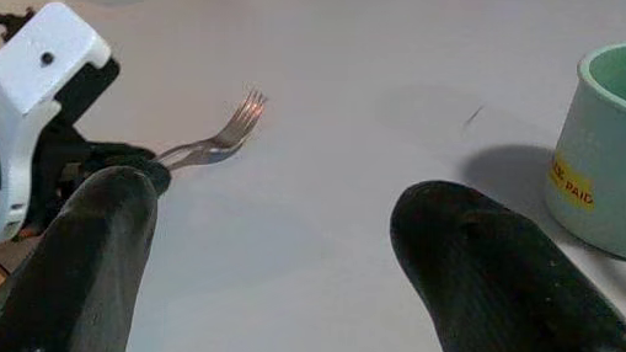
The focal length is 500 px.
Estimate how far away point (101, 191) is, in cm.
8.7
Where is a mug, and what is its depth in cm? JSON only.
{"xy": [603, 150], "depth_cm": 21.5}
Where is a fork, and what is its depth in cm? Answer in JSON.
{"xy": [219, 138], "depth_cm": 34.6}
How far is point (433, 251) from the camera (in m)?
0.086
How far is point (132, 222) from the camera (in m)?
0.089
